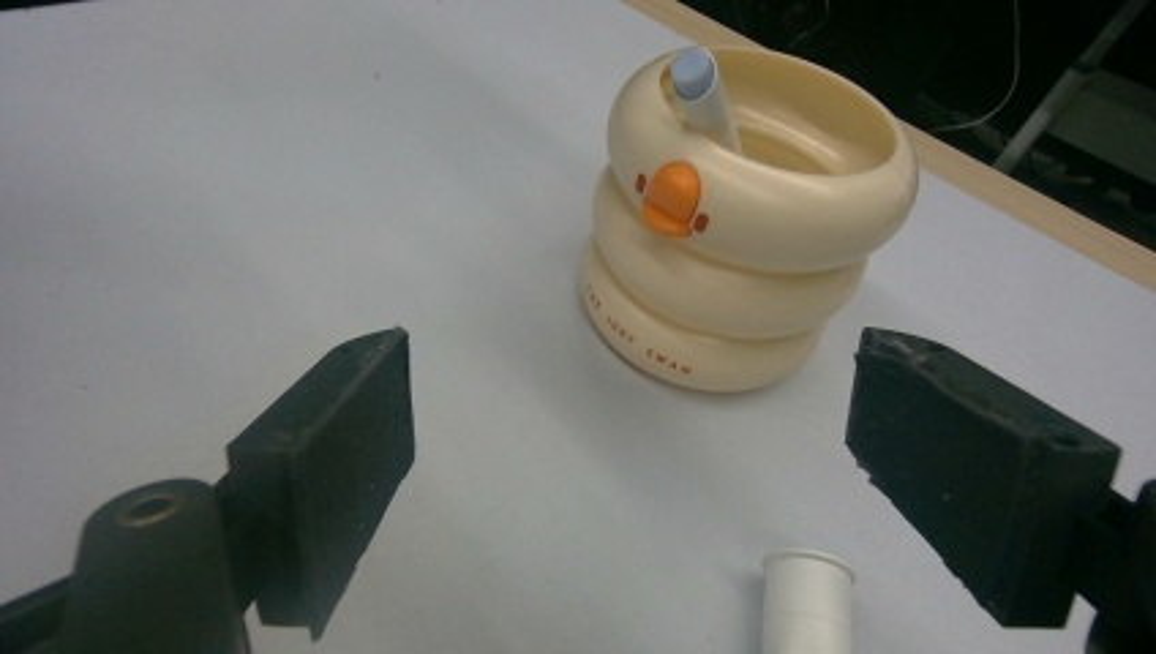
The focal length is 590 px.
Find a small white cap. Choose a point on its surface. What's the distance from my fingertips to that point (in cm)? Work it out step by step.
Where the fingertips would meet: pixel (623, 371), depth: about 11.2 cm
Small white cap: pixel (808, 600), depth: about 16.1 cm
Forward = object depth - fingertip depth = 16.1 - 11.2 = 4.9 cm
Right of the fingertips: about 5.5 cm
Down from the fingertips: about 6.7 cm
Distance = sqrt(forward^2 + right^2 + down^2) = sqrt(4.9^2 + 5.5^2 + 6.7^2) = 10.0 cm
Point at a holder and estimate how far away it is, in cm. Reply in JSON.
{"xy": [742, 216], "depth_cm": 16.3}
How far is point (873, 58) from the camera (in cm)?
148.3
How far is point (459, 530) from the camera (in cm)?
18.5
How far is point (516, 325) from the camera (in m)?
0.241
